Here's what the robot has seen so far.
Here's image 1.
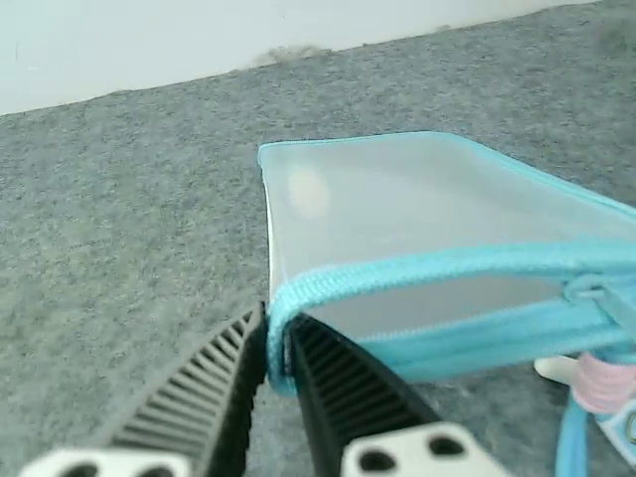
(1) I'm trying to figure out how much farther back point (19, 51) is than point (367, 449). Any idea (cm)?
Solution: Point (19, 51) is more remote from the camera than point (367, 449) by 31 cm.
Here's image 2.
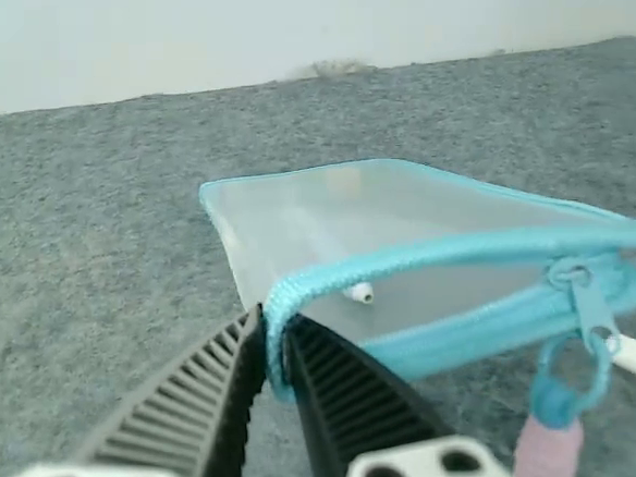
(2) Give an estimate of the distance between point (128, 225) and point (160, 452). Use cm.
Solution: Point (128, 225) and point (160, 452) are 27 cm apart.
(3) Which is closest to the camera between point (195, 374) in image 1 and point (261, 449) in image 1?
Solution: Checking point (195, 374) in image 1 against point (261, 449) in image 1, the one with less depth is point (195, 374) in image 1.
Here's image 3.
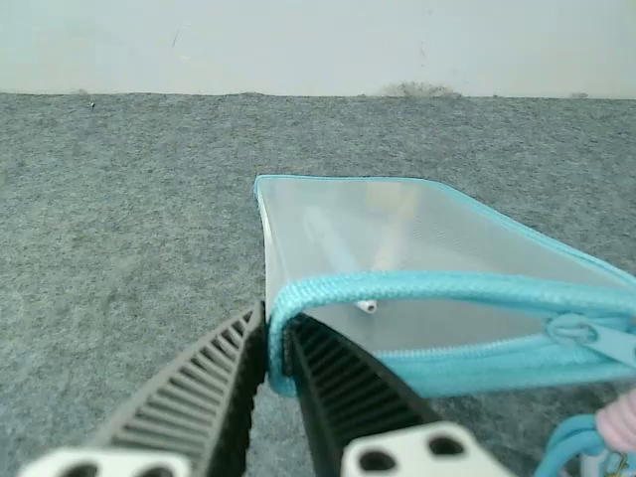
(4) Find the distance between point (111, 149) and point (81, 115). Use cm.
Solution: Point (111, 149) and point (81, 115) are 8 cm apart.
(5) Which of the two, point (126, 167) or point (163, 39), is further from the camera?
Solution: Out of point (126, 167) and point (163, 39), the one further from the camera is point (163, 39).
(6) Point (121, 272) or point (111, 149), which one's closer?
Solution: Out of point (111, 149) and point (121, 272), closest to the camera is point (121, 272).
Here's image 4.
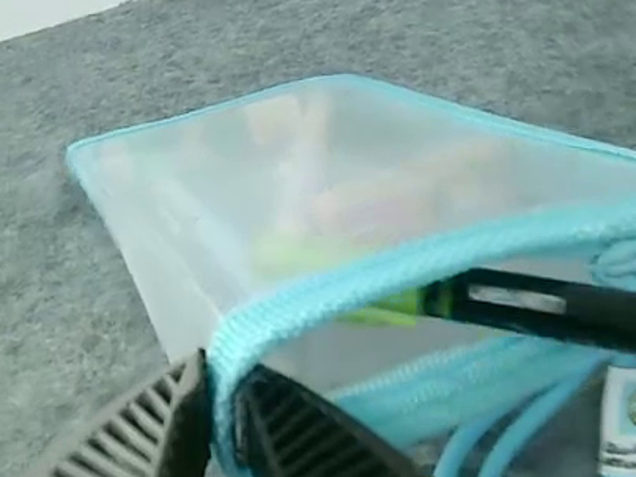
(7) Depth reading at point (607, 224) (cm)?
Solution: The range from the camera to point (607, 224) is 14 cm.
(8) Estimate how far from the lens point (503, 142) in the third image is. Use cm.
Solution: The depth of point (503, 142) in the third image is 38 cm.
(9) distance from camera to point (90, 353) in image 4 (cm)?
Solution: Measured from the camera, point (90, 353) in image 4 is 25 cm away.
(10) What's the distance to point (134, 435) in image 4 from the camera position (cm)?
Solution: From the lens, point (134, 435) in image 4 is about 10 cm away.
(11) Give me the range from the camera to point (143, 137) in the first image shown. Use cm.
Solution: The distance from the camera to point (143, 137) in the first image shown is 37 cm.
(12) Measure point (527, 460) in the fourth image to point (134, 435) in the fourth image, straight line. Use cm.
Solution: Taking depth into account, point (527, 460) in the fourth image and point (134, 435) in the fourth image are 14 cm apart.
